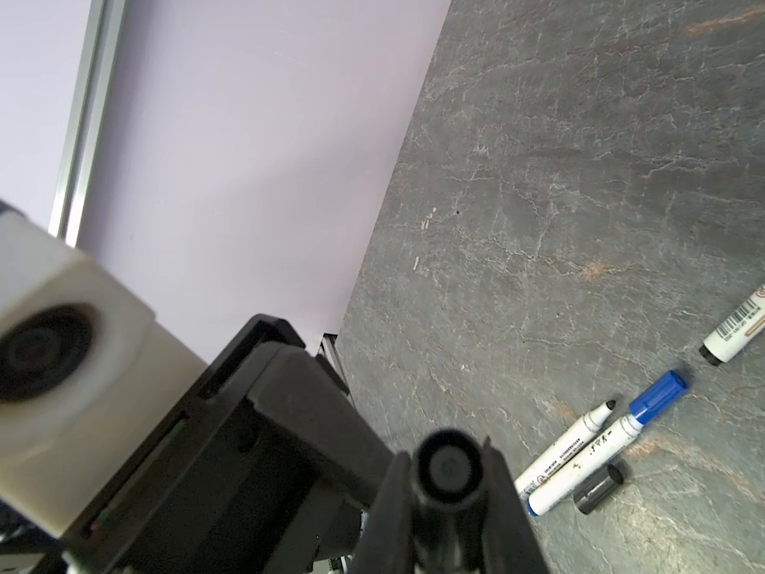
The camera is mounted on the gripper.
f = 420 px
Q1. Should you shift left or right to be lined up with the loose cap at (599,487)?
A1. right

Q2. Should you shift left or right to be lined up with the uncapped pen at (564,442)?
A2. right

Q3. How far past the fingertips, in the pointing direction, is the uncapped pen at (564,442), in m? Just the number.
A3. 0.137

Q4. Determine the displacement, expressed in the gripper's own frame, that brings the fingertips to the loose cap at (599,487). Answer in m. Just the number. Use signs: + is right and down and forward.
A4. 0.100, 0.164, 0.107

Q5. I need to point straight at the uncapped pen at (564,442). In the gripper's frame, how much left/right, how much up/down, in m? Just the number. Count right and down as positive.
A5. 0.085, 0.163

